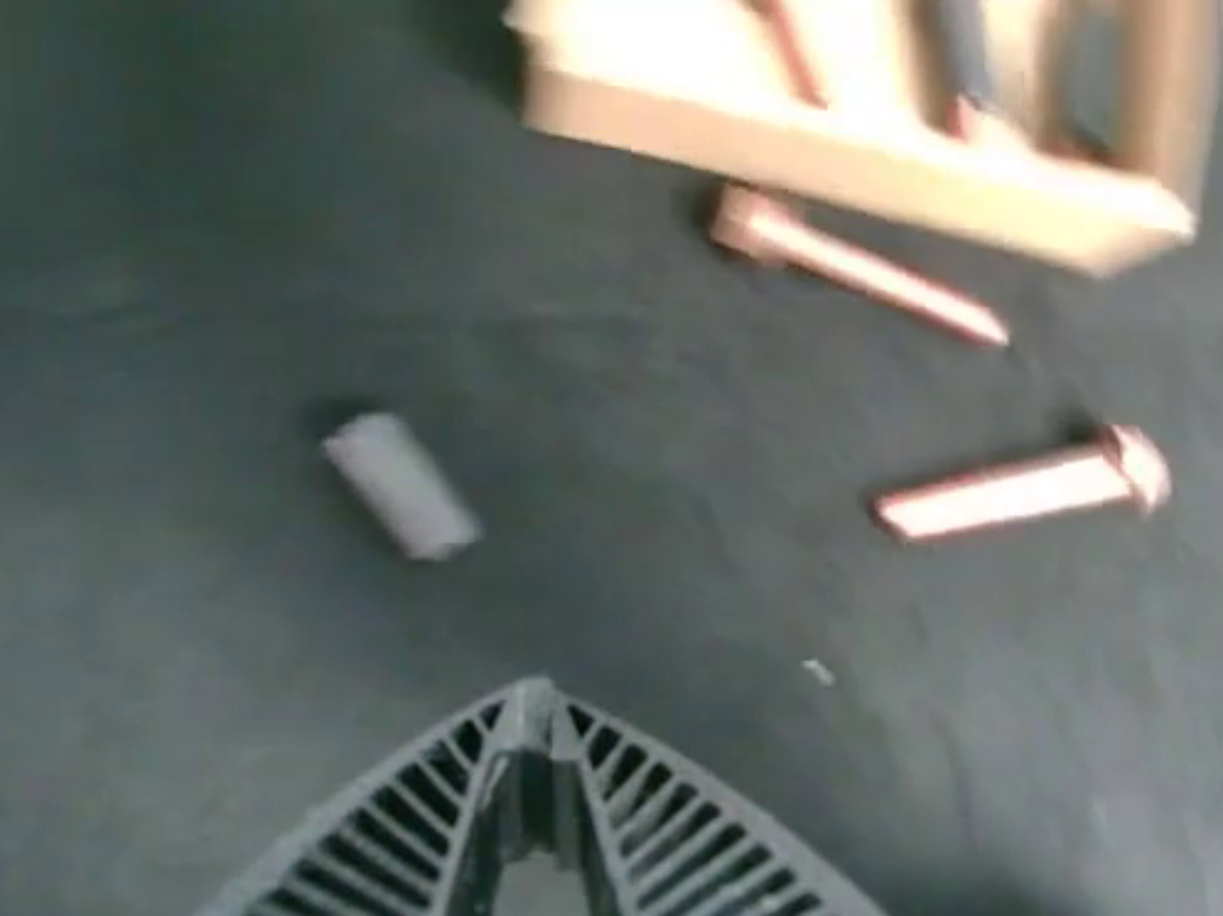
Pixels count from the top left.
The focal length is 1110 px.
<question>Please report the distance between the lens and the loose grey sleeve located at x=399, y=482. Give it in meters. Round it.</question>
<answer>Around 0.27 m</answer>
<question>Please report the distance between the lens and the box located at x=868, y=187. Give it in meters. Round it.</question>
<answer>Around 0.29 m</answer>
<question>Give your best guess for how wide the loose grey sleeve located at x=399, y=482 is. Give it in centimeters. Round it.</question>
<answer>Around 2 cm</answer>
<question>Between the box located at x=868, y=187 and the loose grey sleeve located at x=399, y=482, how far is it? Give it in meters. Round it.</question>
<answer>Around 0.14 m</answer>
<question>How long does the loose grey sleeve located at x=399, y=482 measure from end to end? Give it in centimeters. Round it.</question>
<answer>Around 4 cm</answer>
